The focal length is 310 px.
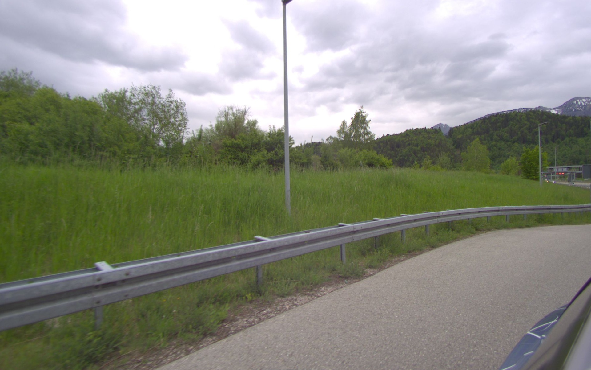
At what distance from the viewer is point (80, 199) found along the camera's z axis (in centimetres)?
576

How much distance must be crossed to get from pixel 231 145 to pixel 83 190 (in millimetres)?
9788

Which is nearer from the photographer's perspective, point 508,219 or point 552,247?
point 552,247

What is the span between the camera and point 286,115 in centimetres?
827

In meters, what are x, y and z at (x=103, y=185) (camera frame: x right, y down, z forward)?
(-3.92, 0.08, 6.39)

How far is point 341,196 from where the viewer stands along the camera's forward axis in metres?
10.7

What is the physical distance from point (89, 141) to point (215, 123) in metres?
8.53

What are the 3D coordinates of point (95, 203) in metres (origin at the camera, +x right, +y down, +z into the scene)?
(-3.70, 0.39, 5.76)

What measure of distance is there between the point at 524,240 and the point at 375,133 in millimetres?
42593

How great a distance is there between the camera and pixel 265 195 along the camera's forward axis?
25.7 feet

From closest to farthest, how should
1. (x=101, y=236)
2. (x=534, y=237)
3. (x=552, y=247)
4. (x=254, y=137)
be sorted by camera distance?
(x=101, y=236)
(x=552, y=247)
(x=534, y=237)
(x=254, y=137)

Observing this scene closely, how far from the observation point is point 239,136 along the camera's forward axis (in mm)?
16210

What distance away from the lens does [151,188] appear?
23.0ft

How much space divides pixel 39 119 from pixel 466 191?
18739 mm

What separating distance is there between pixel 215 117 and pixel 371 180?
10.8m

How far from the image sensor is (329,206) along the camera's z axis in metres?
9.52

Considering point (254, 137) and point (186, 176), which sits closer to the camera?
point (186, 176)

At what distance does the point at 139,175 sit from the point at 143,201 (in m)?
1.23

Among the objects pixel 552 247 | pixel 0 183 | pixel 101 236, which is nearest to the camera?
pixel 101 236

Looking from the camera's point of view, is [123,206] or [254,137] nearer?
[123,206]

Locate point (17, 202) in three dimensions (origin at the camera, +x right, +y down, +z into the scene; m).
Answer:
(-4.27, 0.31, 4.76)

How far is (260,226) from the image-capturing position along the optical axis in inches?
274

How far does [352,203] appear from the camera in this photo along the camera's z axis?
417 inches
